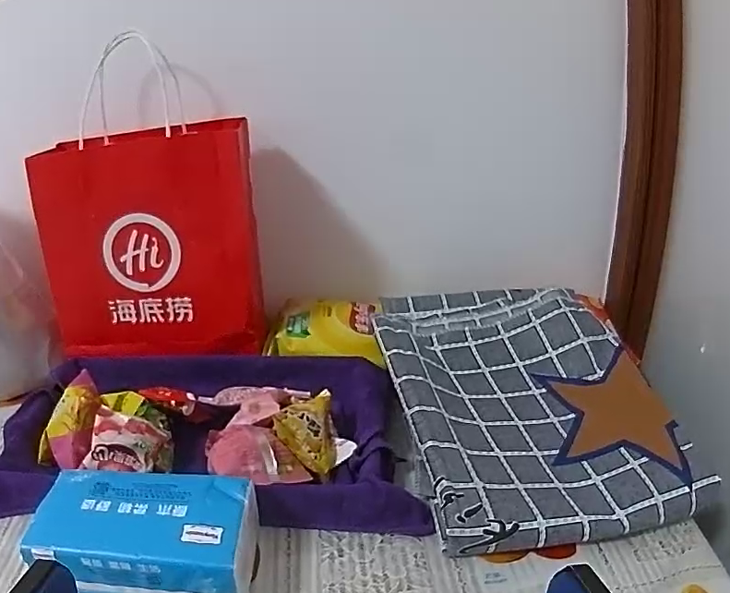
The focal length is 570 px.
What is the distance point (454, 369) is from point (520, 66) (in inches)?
14.55

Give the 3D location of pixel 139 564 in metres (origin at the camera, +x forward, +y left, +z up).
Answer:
(0.303, 0.139, -0.162)

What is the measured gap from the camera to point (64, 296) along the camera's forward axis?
0.555 m

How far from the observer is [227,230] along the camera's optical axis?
539 mm

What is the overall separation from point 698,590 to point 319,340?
44.3cm

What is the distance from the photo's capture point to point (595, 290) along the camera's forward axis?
29.19 inches

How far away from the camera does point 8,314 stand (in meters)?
0.538

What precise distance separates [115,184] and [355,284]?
316 mm

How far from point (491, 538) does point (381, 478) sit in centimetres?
9.8

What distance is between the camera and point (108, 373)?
57.5cm

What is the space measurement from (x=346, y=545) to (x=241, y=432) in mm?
125

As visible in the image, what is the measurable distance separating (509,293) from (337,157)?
0.252 meters

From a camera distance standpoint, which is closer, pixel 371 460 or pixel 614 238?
pixel 371 460

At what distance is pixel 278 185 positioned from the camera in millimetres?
656

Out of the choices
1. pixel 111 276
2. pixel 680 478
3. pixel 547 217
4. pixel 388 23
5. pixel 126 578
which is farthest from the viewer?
pixel 547 217

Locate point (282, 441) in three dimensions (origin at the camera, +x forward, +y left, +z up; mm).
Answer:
(446, 66, -116)

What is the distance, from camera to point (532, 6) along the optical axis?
60.1cm

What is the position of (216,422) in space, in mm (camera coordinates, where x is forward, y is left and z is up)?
(522, 142, -119)

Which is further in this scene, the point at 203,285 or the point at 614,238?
the point at 614,238

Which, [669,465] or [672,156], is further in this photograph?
[672,156]

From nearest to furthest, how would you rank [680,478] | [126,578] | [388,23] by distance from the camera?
[126,578] < [680,478] < [388,23]

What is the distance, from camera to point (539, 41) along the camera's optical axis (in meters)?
0.618

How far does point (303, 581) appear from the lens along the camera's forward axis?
0.357 metres
